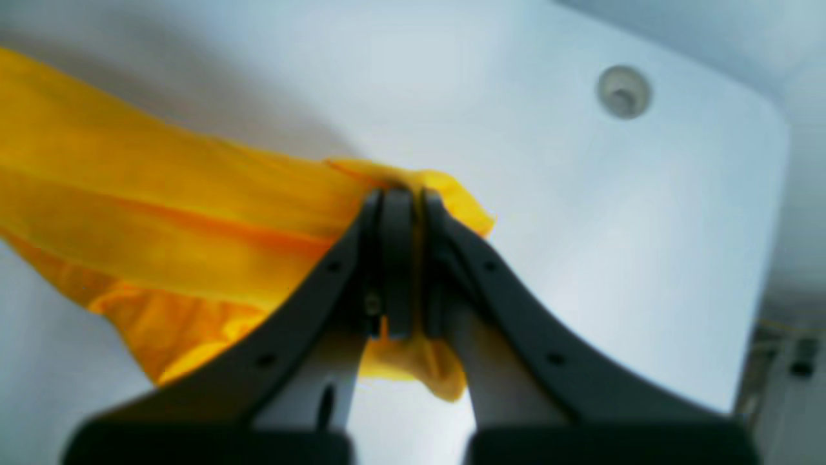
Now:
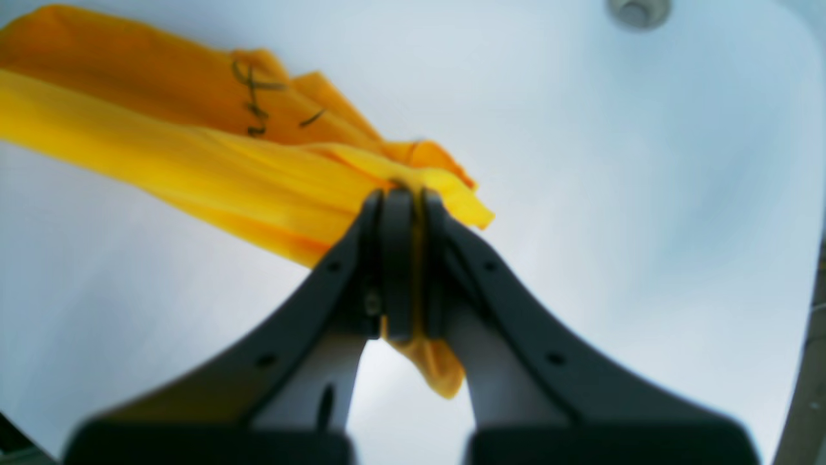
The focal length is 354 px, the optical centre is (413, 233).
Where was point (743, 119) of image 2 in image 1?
[699, 213]
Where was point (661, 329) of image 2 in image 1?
hidden
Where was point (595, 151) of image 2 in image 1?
[580, 234]
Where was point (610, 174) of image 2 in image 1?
[593, 256]
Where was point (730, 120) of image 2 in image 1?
[690, 213]
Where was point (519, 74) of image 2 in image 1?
[515, 157]
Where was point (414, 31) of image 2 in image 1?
[420, 107]
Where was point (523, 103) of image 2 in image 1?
[518, 184]
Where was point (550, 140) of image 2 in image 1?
[541, 221]
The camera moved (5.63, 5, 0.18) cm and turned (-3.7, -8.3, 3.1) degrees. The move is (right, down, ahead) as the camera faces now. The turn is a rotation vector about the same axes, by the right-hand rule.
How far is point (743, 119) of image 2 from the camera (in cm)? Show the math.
Match in image 1: (699, 213)
Lens distortion: small
Corrected for the turn = (699, 213) rotated by (3.7, 8.3, -3.1) degrees = (796, 166)
Disparity in x = 796 - 743 = 53 px
Pixels from centre = 796 - 413 = 383 px
Depth = (focal length × move right - pixels from centre × move ahead) / disparity = (354 × 5.63 - 383 × 0.18) / 53 = (1993.02 - 68.94) / 53 = 1924.08 / 53 = 36.3 cm
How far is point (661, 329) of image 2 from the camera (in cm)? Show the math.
Match in image 1: hidden, so can't triangulate
Depth by eye ≈ 35.1 cm
